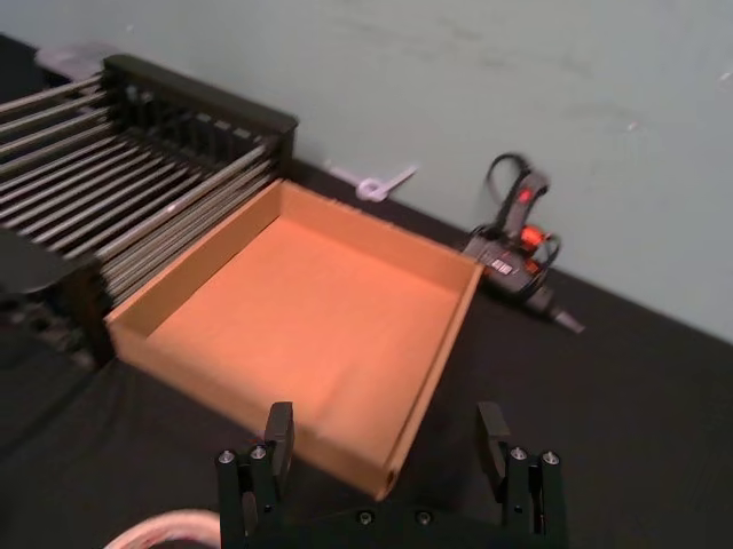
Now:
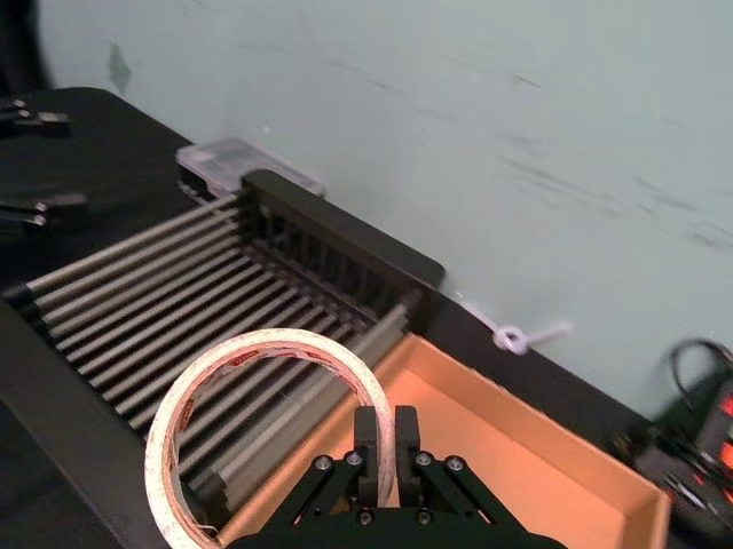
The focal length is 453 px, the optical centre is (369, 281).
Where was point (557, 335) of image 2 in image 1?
[409, 176]
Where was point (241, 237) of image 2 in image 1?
[113, 124]
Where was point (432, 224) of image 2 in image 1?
[293, 97]
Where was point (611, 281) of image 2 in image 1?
[436, 117]
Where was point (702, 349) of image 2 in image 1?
[506, 160]
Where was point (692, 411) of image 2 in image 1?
[502, 209]
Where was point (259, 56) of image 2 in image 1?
out of view
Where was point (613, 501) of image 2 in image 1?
[449, 287]
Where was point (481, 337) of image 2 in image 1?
[347, 193]
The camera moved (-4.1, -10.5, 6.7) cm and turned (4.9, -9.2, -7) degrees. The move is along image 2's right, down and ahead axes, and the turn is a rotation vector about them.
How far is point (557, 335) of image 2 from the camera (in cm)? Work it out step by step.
Same point in image 1: (409, 176)
Lens distortion: small
Corrected for the turn = (409, 176) rotated by (-4.9, 9.2, 7) degrees = (493, 224)
Parallax in y = 224 - 335 = -111 px
Pixels from centre = 224 - 281 = -57 px
Depth = (focal length * move down - pixels from centre * move ahead) / parallax = (453 * (-10.5) - (-57) * 6.7) / (-111) = (-4756.5 - (-381.9)) / (-111) = -4374.6 / (-111) = 39.4 cm
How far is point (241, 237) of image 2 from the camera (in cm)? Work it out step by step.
Same point in image 1: (113, 124)
Lens distortion: small
Corrected for the turn = (113, 124) rotated by (-4.9, 9.2, 7) degrees = (223, 152)
Parallax in y = 152 - 237 = -85 px
Pixels from centre = 152 - 281 = -129 px
Depth = (focal length * move down - pixels from centre * move ahead) / parallax = (453 * (-10.5) - (-129) * 6.7) / (-85) = (-4756.5 - (-864.3)) / (-85) = -3892.2 / (-85) = 45.8 cm
